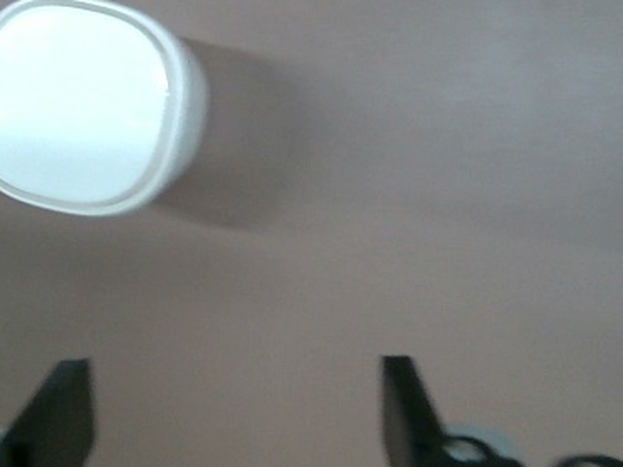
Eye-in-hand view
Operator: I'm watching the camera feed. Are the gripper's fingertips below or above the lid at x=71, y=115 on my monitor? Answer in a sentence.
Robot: In the frame, the gripper's fingertips are below the lid at x=71, y=115.
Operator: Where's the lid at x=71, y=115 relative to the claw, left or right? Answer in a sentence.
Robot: The answer is left.
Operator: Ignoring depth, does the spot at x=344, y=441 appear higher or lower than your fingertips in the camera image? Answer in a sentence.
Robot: The spot at x=344, y=441 is lower in the camera image.
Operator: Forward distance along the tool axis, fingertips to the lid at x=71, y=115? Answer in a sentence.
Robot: The lid at x=71, y=115 is 24.2cm ahead.
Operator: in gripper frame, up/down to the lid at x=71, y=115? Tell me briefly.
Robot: Should be 3.9cm up.
